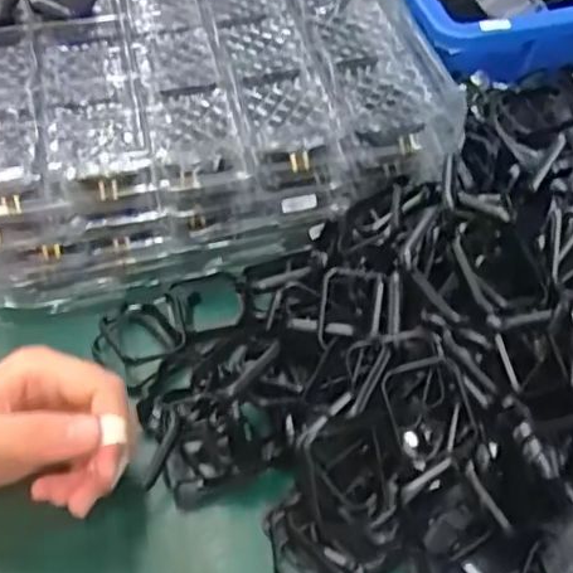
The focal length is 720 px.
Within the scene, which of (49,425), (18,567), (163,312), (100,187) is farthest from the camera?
(163,312)

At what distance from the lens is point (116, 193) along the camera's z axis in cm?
39.1

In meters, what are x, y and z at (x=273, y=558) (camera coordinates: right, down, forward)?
(-0.007, 0.127, 0.343)

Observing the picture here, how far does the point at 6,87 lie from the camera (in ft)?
1.45

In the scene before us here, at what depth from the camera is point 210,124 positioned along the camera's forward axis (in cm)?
42.2

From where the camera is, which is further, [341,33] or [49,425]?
[341,33]

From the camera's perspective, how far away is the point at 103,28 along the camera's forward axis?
0.47 meters

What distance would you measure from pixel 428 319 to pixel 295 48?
21.2 cm

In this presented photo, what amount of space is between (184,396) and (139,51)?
0.761ft

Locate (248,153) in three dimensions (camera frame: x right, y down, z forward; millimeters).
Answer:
(-22, -76, 405)

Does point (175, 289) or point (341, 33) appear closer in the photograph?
point (175, 289)

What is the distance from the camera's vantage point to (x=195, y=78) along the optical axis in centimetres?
45.0

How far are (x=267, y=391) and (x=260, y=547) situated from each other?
0.07m

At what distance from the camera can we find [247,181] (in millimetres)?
403

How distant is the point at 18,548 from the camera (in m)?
0.35

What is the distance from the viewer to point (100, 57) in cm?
46.8

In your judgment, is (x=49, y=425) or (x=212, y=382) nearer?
(x=49, y=425)

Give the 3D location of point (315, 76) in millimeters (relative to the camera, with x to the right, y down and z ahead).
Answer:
(17, -131, 448)

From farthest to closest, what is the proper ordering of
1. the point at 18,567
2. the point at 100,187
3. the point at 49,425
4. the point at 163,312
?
the point at 163,312 → the point at 100,187 → the point at 18,567 → the point at 49,425

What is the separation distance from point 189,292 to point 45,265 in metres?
0.09

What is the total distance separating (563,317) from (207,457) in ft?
0.63

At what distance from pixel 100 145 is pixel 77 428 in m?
0.18

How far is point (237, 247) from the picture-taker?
43.1 cm
